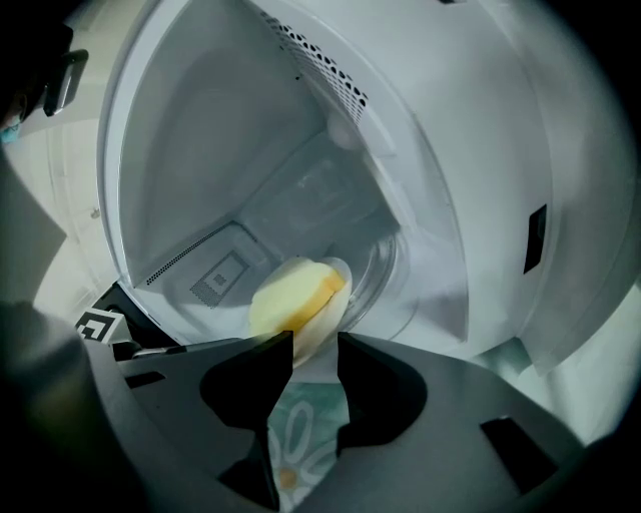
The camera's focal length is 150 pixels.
Weighing the point at (281, 183) against the point at (373, 332) for camera distance, the nearer is the point at (373, 332).
Along the camera's viewing axis, the point at (295, 178) is 263 millimetres out.
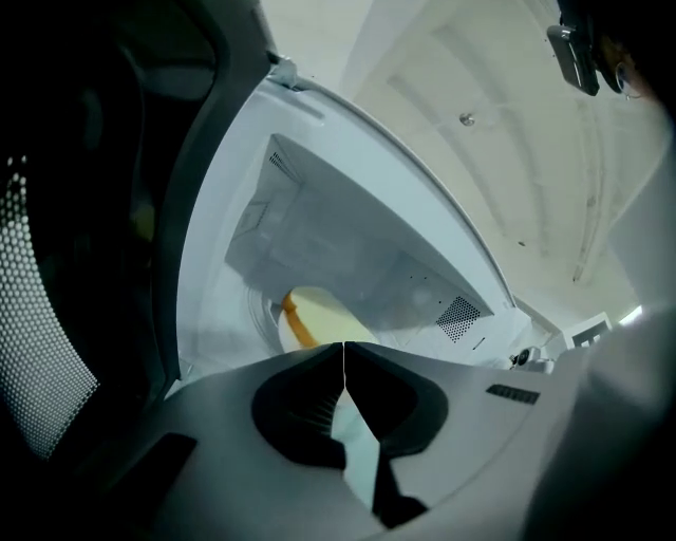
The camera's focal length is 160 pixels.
Weighing the point at (400, 288) against the food near (318, 318) for camera distance, the nearer is the food near (318, 318).
Along the camera's viewing axis, the point at (276, 148) is 73 millimetres out.
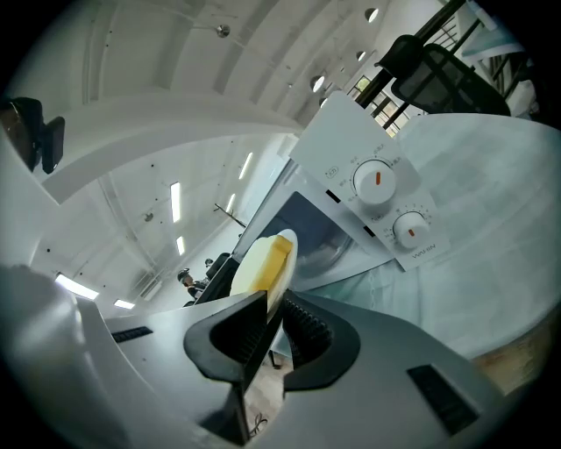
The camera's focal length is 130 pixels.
Weighing the point at (348, 272) against the point at (159, 264) for camera distance, the nearer is the point at (348, 272).
Along the camera's viewing axis, the point at (308, 279) is 340 millimetres out.
